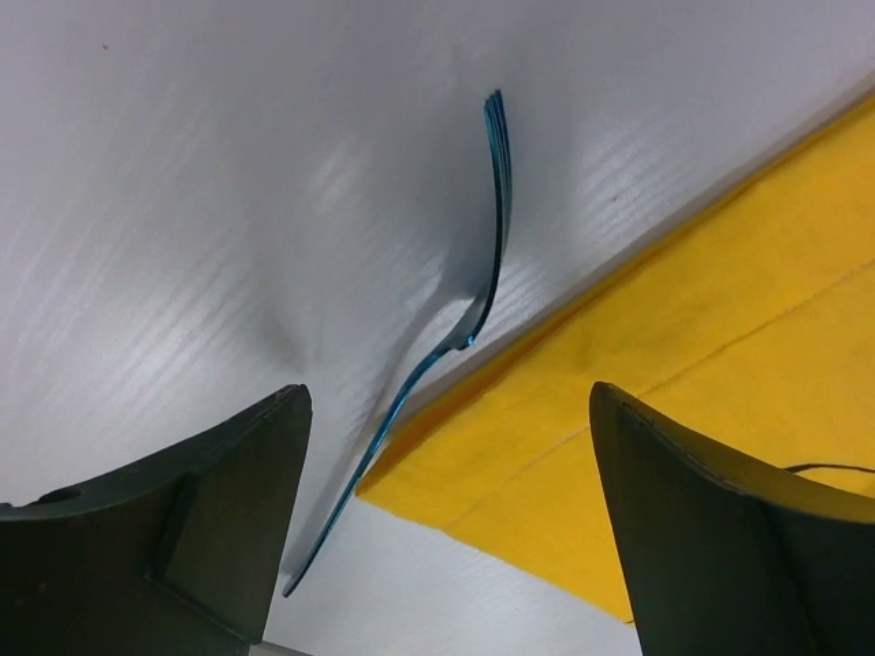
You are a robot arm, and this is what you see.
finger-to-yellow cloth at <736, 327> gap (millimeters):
82
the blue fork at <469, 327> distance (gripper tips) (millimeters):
21
